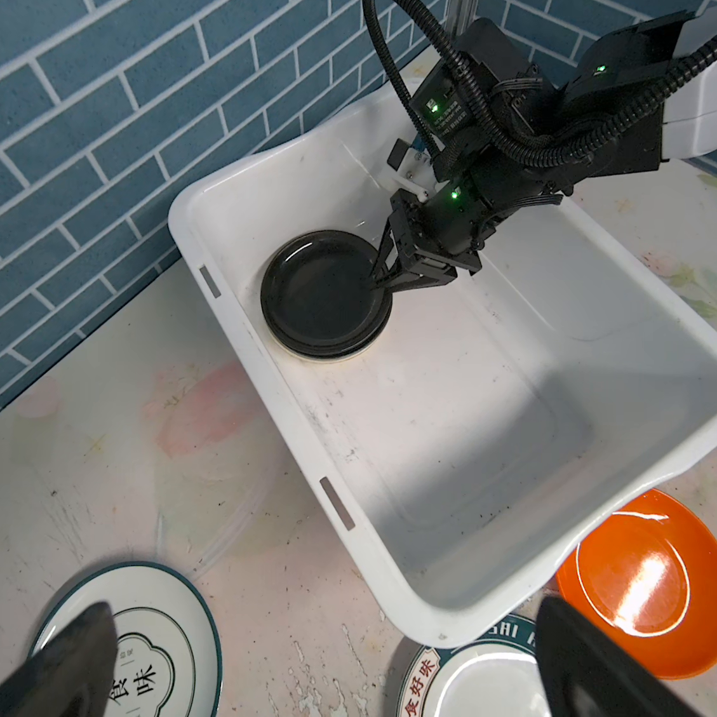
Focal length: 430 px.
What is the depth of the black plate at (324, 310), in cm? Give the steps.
Physical span ~ 15.0 cm
Edge pixels: (304, 235), (343, 356)
Span in the image = sqrt((343 - 304)**2 + (356 - 235)**2) = 127 px
Distance from the camera = focal length * physical span / span in the image = 430 * 15.0 / 127 = 50.8 cm
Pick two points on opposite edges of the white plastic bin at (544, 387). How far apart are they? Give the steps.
Physical span ~ 40.8 cm
Edge pixels: (295, 140), (595, 526)
Span in the image = sqrt((595 - 295)**2 + (526 - 140)**2) = 489 px
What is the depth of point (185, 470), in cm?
46.0
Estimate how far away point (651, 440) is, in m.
0.344
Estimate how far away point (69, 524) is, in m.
0.446
